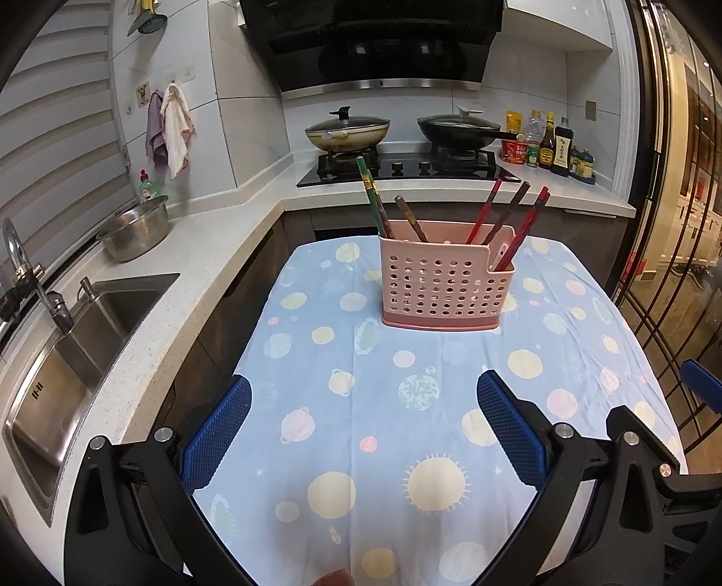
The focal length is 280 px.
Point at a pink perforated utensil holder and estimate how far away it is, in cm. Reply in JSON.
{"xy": [440, 283], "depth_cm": 35.1}
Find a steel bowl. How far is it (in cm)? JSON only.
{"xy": [129, 235], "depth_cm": 56.3}
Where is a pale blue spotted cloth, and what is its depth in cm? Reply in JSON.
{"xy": [364, 460], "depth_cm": 25.9}
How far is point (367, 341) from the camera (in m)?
0.395
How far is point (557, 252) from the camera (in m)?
0.536
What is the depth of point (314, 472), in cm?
25.1
